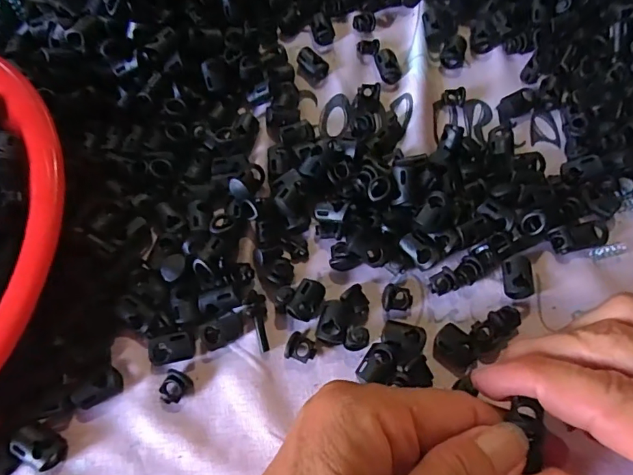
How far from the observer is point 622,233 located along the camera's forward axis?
0.247 metres

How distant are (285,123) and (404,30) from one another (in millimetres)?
113

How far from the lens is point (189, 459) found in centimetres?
20.0

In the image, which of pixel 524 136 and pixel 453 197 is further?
pixel 524 136

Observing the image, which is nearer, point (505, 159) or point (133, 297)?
point (133, 297)

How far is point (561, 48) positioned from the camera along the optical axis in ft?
0.940

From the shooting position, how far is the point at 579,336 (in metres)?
0.165

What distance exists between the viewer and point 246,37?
288 millimetres

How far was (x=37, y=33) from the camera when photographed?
0.269m

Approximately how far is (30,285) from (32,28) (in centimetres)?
16.7

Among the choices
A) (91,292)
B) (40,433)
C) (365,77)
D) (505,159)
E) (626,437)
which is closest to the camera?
(626,437)

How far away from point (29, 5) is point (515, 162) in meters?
0.296

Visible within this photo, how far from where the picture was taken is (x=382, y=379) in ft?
0.681

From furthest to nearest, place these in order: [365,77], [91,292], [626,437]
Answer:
[365,77]
[91,292]
[626,437]

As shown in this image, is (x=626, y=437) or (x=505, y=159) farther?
(x=505, y=159)

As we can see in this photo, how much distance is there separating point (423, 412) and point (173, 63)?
229 millimetres

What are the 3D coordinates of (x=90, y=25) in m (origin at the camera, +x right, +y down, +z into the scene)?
(-0.127, -0.120, 0.259)

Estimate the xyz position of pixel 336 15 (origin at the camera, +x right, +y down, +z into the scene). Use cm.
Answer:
(1.4, -15.0, 31.2)

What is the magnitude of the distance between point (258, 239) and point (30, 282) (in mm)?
103

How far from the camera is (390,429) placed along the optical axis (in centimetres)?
14.8

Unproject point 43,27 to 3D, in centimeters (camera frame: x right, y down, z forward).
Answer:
(-15.9, -12.3, 26.7)

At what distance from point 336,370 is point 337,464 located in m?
0.081

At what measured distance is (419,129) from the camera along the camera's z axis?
0.881ft
